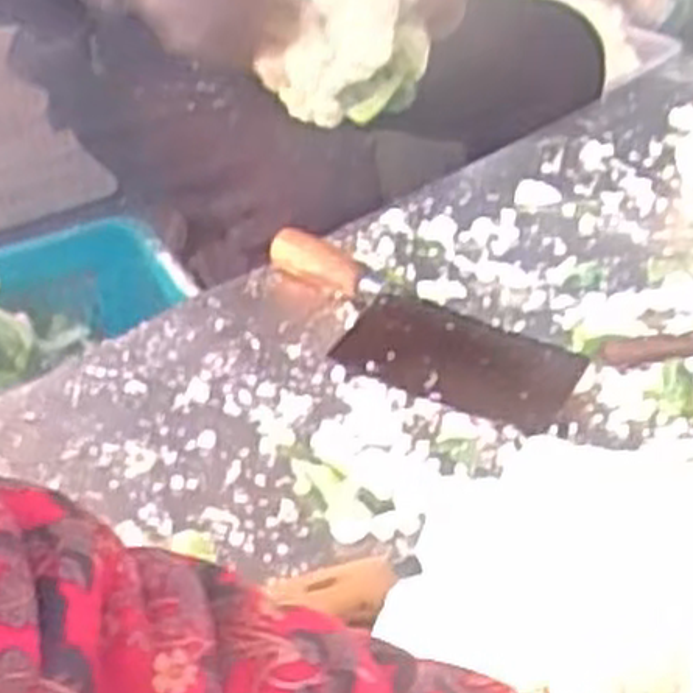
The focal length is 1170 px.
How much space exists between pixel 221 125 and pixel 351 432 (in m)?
0.39

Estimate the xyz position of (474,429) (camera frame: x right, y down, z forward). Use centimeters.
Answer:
(8.5, 5.5, 77.6)

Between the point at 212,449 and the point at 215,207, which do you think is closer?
the point at 212,449

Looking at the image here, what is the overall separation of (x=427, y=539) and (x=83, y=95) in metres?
0.66

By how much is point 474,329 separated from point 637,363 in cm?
12.0

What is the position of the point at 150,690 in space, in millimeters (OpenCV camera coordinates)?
(-47, 82, 284)

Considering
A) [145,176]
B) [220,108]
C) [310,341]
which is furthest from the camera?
[145,176]

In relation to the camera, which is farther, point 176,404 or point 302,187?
point 302,187

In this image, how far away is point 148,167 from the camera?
115.9cm

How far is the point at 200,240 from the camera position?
126.0 centimetres

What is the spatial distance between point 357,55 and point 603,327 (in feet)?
0.93

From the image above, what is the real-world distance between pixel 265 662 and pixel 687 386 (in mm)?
564

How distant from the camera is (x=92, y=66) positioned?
1.11 meters

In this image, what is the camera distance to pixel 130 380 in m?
0.82

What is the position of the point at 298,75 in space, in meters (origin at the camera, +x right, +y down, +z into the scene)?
(-0.038, -0.213, 0.921)

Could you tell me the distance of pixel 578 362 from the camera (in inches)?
32.27

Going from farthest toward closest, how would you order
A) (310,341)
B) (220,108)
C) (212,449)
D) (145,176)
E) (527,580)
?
(145,176) → (220,108) → (310,341) → (212,449) → (527,580)

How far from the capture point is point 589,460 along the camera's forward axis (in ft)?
2.16

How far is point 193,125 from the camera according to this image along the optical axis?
42.59 inches

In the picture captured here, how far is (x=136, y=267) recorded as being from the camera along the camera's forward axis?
1169 mm

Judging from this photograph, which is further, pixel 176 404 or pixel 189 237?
pixel 189 237

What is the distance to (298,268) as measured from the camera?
90.2 centimetres

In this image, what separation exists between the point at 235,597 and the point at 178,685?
44 mm
